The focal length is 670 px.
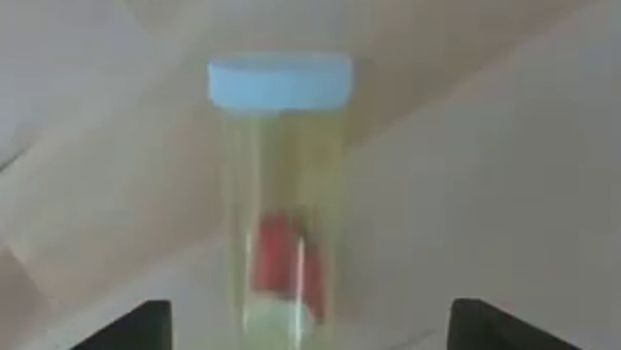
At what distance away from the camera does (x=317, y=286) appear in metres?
0.15

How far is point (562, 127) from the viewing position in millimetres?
134

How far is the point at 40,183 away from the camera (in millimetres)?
152

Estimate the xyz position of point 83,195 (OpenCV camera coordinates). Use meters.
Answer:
(-0.053, 0.005, 0.152)

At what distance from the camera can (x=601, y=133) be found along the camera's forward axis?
13.3cm

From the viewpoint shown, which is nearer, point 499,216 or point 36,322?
point 499,216

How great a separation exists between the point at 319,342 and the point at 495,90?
0.07 meters

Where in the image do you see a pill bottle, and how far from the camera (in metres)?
(284, 216), 0.145 metres

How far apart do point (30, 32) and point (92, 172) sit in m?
0.03

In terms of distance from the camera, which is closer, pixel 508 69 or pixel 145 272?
pixel 508 69

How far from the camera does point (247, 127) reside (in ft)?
0.47

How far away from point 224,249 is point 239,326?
1.9 centimetres

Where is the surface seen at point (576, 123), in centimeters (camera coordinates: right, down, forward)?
(5.0, -1.0, 13.3)

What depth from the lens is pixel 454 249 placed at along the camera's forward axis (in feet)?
0.47

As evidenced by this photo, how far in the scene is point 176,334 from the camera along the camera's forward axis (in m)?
0.16

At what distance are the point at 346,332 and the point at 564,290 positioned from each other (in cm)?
4.6

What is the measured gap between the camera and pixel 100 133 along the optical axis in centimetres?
14.7
